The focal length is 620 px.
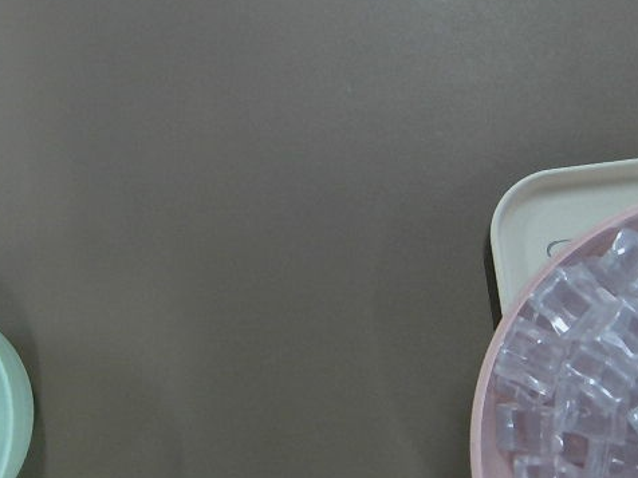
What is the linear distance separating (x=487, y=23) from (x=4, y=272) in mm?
323

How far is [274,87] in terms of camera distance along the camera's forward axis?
36.6 centimetres

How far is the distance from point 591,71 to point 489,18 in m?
0.063

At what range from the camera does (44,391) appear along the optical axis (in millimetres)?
360

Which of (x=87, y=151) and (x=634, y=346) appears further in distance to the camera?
(x=87, y=151)

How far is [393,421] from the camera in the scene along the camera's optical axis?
335mm

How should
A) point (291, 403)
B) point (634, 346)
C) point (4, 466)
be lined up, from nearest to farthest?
point (634, 346) < point (4, 466) < point (291, 403)

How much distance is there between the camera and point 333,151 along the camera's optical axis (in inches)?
14.07

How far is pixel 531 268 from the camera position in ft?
1.095

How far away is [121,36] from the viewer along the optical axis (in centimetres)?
38.3

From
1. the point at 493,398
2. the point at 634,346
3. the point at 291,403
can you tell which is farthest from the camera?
the point at 291,403

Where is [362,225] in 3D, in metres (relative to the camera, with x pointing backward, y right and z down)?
(-0.350, 0.024, -0.008)

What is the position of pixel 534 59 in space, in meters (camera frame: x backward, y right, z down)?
(-0.350, 0.119, -0.100)

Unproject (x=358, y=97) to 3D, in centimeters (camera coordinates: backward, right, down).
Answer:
(-35.9, 2.3, -8.2)

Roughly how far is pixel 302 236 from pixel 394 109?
9.0cm

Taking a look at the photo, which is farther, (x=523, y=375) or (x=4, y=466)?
(x=4, y=466)

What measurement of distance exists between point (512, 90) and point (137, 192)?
0.225 m

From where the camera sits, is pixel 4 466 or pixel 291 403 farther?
pixel 291 403

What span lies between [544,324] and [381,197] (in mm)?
125

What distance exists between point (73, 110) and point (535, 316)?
11.59 inches

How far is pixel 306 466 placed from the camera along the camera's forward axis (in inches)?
13.29

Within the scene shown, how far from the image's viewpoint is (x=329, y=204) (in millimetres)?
354

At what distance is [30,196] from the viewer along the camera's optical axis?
377mm
